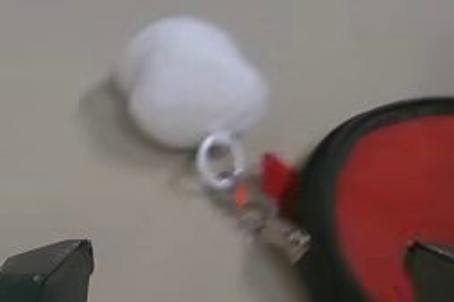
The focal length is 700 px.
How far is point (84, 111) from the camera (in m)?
0.304
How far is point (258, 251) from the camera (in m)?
0.250
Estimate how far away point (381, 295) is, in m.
0.215
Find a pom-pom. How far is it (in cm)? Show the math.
Pixel: (190, 81)
Endpoints: (141, 28), (222, 129)
Size in the image = √((222 - 141)² + (129 - 28)²) = 129 px
Real size ≈ 5.4 cm
Depth = focal length · real size / size in the image = 700 · 5.4 / 129 = 29.3 cm
